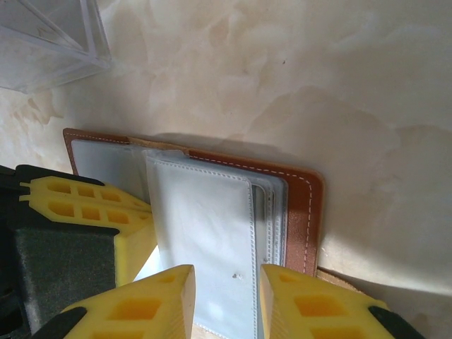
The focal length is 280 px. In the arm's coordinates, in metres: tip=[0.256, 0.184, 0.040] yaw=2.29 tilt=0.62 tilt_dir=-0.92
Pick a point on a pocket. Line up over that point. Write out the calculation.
Pocket: at (205, 240)
Going straight down, the gripper lands at: (259, 243)
Gap right in the image: about -0.026 m
Gap up in the image: about -0.008 m
Image right, in the arm's axes = (cos(yaw), sin(yaw)) = (cos(2.29), sin(2.29)) = (-0.659, 0.752)
Image up, in the arm's axes = (-sin(yaw), cos(yaw)) = (-0.752, -0.659)
Move = gap right * image right + gap up * image up = -0.026 * (-0.659, 0.752) + (-0.008) * (-0.752, -0.659) = (0.023, -0.014) m
Goal = tip + move = (0.256, 0.184) + (0.023, -0.014) = (0.279, 0.170) m
Distance to move = sqrt(0.023^2 + (-0.014)^2) = 0.027 m
Lined up before the move (within 0.02 m)? 0.027 >= 0.02, so no
